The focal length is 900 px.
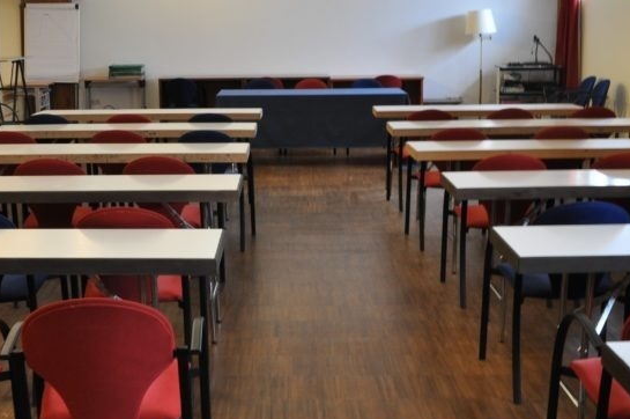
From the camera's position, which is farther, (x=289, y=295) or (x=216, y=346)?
(x=289, y=295)

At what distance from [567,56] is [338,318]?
29.3ft

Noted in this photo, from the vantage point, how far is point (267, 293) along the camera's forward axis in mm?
5570

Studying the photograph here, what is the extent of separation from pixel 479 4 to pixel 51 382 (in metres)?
11.9

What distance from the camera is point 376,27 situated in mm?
13560

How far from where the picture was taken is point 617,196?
4.94 metres

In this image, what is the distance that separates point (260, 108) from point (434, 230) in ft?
11.7

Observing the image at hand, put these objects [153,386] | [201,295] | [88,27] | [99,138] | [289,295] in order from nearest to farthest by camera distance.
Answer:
[153,386], [201,295], [289,295], [99,138], [88,27]

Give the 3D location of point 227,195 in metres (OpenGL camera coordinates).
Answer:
(-0.45, 0.07, -4.61)

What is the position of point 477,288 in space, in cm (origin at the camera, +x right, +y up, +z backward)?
(100, -48, -572)

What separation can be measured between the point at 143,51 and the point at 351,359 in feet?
32.6

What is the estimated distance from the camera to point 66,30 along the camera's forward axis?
12839 mm

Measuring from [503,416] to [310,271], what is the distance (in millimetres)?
2310

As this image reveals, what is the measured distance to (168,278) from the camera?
13.9 feet

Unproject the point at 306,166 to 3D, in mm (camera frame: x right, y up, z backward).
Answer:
(-97, 497, -10334)

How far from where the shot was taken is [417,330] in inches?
195

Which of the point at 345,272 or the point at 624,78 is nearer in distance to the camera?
the point at 345,272

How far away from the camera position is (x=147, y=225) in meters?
3.92

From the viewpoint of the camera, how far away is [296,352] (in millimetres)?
4609

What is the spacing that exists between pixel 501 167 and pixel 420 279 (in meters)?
0.93

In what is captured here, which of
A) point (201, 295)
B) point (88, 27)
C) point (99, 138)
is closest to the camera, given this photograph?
point (201, 295)

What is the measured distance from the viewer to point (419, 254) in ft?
21.3

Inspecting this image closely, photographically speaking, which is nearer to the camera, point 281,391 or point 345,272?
point 281,391
